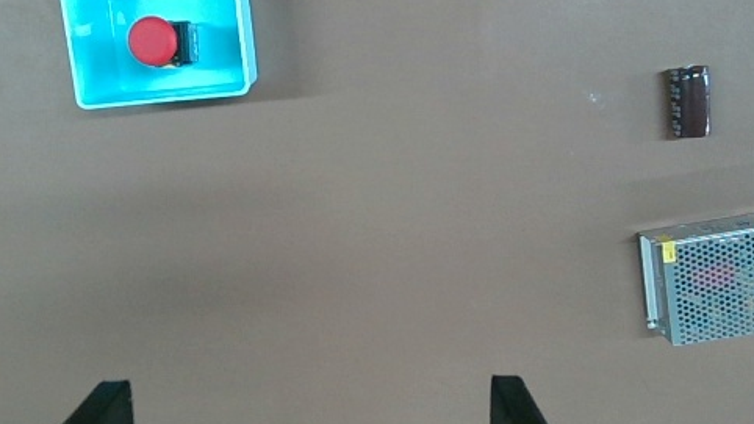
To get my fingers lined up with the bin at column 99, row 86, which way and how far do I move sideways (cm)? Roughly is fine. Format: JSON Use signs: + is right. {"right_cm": -21}
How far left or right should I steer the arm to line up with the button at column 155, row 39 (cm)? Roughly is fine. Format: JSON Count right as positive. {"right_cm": -15}
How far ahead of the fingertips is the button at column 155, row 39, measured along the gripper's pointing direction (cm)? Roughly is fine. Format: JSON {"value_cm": 33}
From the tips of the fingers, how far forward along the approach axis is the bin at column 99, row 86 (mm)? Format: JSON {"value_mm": 367}
